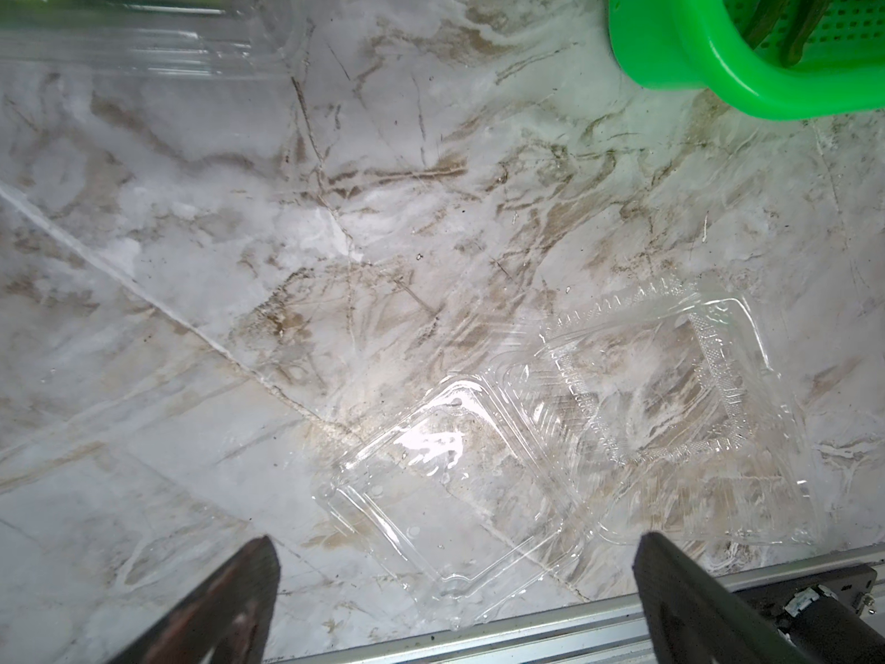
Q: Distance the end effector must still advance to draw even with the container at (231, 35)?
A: ~0.161 m.
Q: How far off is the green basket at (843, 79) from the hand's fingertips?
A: ~0.228 m.
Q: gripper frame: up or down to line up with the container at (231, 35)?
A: Up.
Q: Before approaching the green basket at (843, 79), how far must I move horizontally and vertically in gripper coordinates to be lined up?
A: 0.159 m right, then 0.108 m up.
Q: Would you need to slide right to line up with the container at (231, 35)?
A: No.
